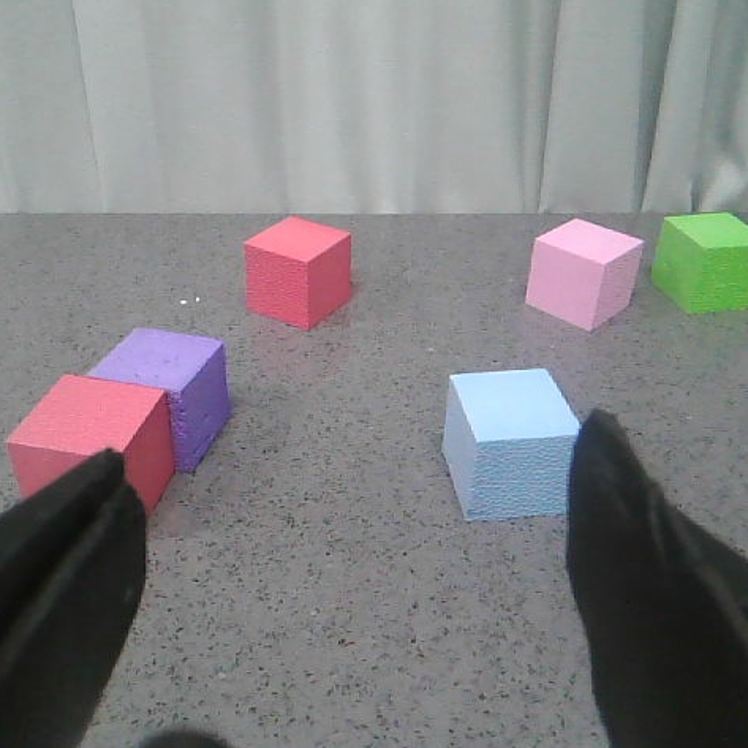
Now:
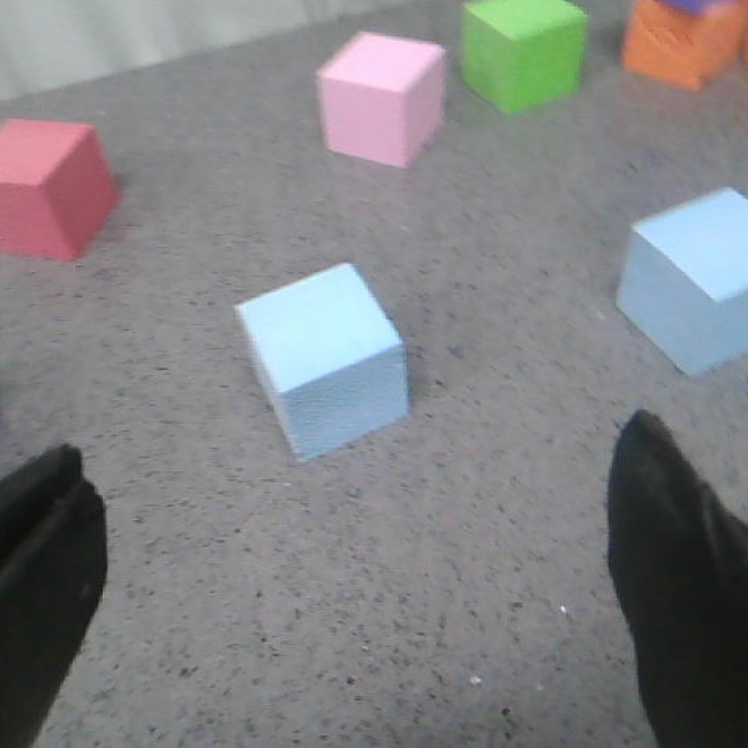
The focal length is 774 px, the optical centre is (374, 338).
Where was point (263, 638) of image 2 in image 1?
[412, 639]
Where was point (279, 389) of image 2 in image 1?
[475, 439]
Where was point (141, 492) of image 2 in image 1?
[331, 503]
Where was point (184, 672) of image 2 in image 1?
[342, 642]
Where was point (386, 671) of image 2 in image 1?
[516, 699]
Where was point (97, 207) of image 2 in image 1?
[335, 297]
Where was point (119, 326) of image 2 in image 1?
[333, 383]
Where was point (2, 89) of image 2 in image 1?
[275, 204]
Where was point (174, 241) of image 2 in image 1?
[388, 336]
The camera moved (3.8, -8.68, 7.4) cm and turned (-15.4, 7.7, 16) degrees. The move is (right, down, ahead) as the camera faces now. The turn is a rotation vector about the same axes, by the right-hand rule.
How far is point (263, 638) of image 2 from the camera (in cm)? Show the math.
In image 1: (412, 639)
Lens distortion: small
With the camera's turn undone = (412, 639) rotated by (15.4, -7.7, -16) degrees = (358, 413)
Shift in y = 413 - 638 = -225 px
Pixels from centre = 413 - 338 = 75 px
Depth = (focal length × move down - pixels from centre × move ahead) / shift = (774 × (-8.68) - 75 × 7.4) / (-225) = (-6718.32 - 555) / (-225) = -7273.32 / (-225) = 32.3 cm
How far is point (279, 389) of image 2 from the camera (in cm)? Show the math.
In image 1: (475, 439)
Lens distortion: small
With the camera's turn undone = (475, 439) rotated by (15.4, -7.7, -16) degrees = (366, 215)
Shift in y = 215 - 389 = -174 px
Pixels from centre = 215 - 338 = -123 px
Depth = (focal length × move down - pixels from centre × move ahead) / shift = (774 × (-8.68) - (-123) × 7.4) / (-174) = (-6718.32 - (-910.2)) / (-174) = -5808.12 / (-174) = 33.4 cm
